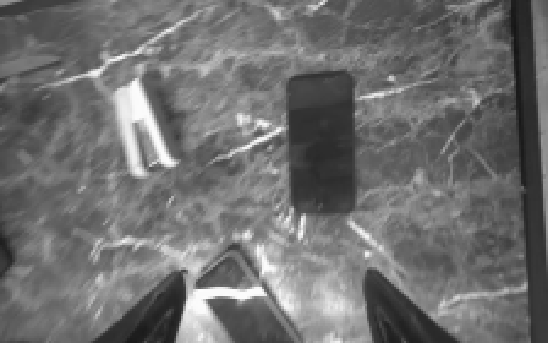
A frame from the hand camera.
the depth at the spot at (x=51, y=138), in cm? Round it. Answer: ~27 cm
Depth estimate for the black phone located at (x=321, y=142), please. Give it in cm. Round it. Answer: ~22 cm
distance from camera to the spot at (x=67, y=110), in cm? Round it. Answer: ~27 cm
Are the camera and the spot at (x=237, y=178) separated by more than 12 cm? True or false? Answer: true
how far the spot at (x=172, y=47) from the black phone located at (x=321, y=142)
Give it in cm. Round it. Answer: ~22 cm
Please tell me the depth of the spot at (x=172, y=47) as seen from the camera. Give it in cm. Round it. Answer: ~24 cm
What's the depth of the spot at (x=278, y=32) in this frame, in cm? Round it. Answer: ~23 cm
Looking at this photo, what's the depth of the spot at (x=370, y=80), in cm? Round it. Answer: ~22 cm
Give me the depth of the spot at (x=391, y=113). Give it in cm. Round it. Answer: ~22 cm
